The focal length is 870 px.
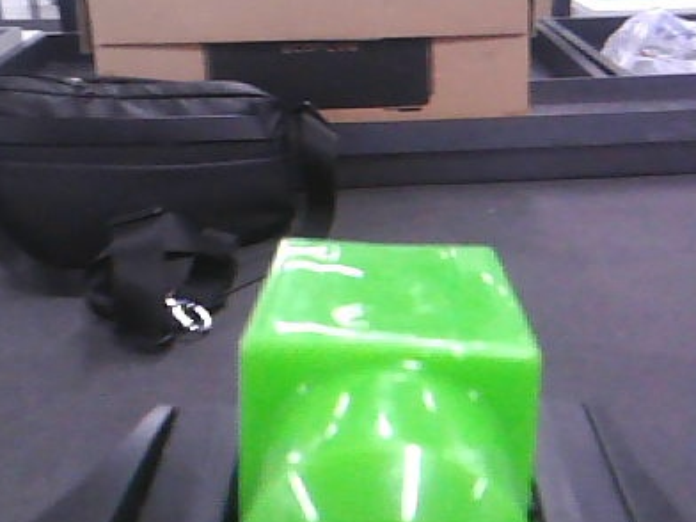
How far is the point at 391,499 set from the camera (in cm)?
7.8

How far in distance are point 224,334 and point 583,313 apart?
28.3 cm

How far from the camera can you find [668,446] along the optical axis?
0.550 m

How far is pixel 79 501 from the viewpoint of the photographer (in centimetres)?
8.9

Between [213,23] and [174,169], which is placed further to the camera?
[213,23]

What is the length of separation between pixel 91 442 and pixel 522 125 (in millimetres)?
554

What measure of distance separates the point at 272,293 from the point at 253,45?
823 mm

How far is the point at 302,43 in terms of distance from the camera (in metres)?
0.893

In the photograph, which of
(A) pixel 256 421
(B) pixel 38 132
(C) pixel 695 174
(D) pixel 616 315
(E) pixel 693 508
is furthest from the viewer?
(C) pixel 695 174

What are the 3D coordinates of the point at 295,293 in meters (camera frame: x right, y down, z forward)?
(-0.006, 0.004, 0.100)

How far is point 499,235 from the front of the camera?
0.831 meters

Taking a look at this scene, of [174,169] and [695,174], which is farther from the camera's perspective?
[695,174]

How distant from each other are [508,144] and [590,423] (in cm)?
84.5

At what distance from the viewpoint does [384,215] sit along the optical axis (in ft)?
2.876

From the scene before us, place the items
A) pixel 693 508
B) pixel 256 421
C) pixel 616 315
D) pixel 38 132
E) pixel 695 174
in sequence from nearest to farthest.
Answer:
pixel 256 421 → pixel 693 508 → pixel 616 315 → pixel 38 132 → pixel 695 174

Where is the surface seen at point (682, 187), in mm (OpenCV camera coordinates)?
(356, -79, 923)

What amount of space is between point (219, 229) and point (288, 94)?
0.628 feet

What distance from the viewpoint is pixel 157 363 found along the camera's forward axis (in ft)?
2.137

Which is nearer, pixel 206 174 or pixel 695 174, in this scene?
pixel 206 174

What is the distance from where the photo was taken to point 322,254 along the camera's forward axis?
111 millimetres

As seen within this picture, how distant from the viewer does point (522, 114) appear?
94.0cm

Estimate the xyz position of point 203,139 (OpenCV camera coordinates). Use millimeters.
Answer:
(-129, -109, 776)

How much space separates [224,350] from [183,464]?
57.3cm
